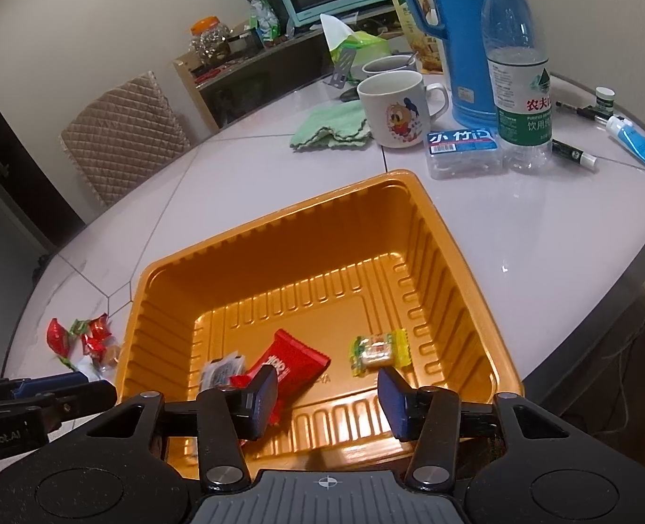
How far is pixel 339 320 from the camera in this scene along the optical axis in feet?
0.94

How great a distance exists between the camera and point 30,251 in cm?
233.9

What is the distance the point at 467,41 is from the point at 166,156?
1.16m

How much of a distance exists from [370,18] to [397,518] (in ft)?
4.83

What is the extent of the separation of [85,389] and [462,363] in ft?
0.74

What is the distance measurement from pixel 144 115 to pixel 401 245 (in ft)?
3.89

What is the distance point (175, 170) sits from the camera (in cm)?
65.9

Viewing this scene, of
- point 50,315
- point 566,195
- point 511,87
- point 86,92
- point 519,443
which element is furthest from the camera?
point 86,92

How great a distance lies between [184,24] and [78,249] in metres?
1.06

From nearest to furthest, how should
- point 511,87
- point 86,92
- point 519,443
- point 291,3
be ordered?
point 519,443 < point 511,87 < point 291,3 < point 86,92

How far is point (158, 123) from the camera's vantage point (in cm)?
112.3

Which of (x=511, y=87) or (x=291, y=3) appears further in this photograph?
(x=291, y=3)

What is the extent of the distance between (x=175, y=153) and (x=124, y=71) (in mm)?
460

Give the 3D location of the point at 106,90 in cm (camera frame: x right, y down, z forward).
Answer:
(-88.3, -72.5, 112.5)

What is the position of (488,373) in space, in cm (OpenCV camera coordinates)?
(8.7, 5.7, 16.2)

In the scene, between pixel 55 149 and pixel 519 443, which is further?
pixel 55 149

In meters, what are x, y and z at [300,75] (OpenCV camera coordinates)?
(-0.102, -0.840, 1.426)

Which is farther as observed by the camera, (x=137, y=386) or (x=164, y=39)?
(x=164, y=39)

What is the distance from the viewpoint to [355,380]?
247 mm

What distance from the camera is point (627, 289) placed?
0.21 meters

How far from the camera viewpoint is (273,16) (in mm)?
1109

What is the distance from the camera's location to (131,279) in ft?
1.47

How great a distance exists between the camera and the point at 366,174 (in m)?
0.42
